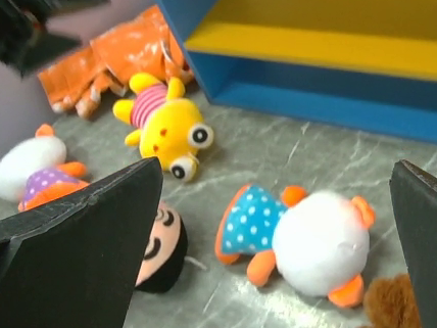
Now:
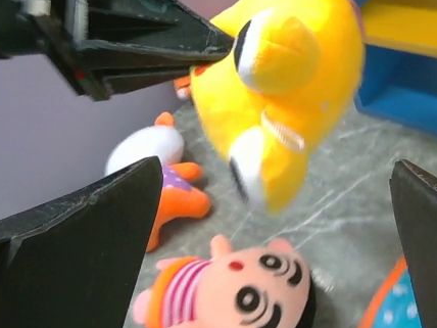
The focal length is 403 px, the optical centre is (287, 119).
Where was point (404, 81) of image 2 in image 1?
[242, 76]
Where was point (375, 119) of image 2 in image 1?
[222, 107]
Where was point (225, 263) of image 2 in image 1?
hidden
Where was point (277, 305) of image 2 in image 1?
[157, 239]
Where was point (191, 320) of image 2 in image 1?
hidden
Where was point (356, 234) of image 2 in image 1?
[214, 190]
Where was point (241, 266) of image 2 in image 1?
hidden
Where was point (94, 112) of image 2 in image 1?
out of view
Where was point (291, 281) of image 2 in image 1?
[166, 223]
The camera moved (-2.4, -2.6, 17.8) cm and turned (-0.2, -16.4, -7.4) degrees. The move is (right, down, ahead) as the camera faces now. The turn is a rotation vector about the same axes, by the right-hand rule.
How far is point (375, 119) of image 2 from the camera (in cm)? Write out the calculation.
Match in image 1: (222, 107)
Lens distortion: small
Corrected for the turn = (222, 107) rotated by (0.2, 16.4, 7.4) degrees = (340, 105)
Parallax in x = 340 - 375 = -35 px
Pixels from centre = 340 - 287 = 53 px
Depth = (focal length × move right - pixels from centre × move ahead) / parallax = (403 × (-2.4) - 53 × 17.8) / (-35) = (-967.2 - 943.4) / (-35) = -1910.6 / (-35) = 54.6 cm
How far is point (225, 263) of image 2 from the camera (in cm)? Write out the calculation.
Match in image 1: hidden, so can't triangulate
Depth ≈ 36.7 cm
